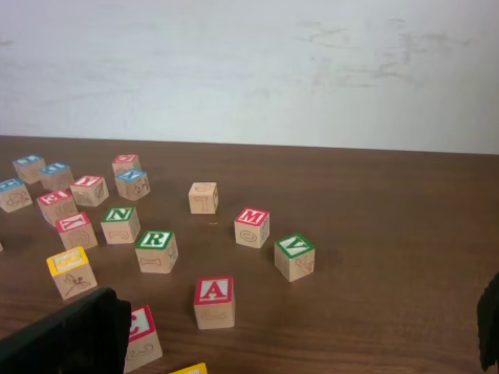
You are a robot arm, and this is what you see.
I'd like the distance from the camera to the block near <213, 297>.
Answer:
Around 0.277 metres.
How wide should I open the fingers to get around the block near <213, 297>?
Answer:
Around 0.032 metres.
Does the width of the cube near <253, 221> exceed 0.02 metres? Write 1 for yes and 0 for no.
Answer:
1
